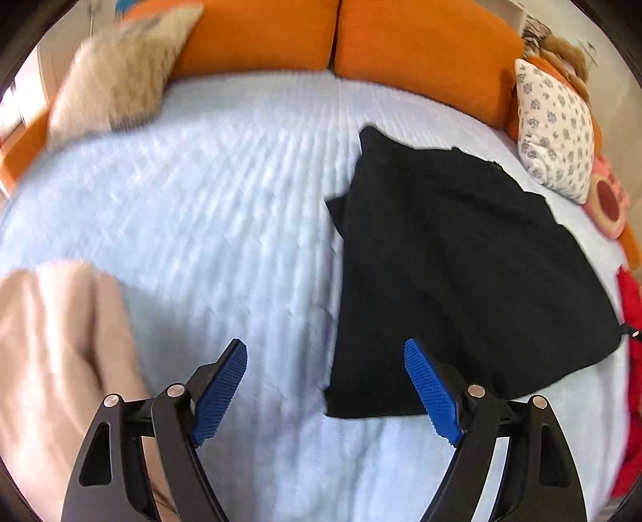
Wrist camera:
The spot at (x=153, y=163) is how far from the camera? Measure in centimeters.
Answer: 25.0
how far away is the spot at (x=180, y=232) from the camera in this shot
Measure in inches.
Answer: 8.1
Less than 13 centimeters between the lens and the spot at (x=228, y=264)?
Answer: no
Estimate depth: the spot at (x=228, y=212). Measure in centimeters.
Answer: 22.6
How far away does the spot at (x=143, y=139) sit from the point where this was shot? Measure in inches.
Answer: 10.9
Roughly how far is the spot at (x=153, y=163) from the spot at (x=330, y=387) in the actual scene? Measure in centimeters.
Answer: 34.1
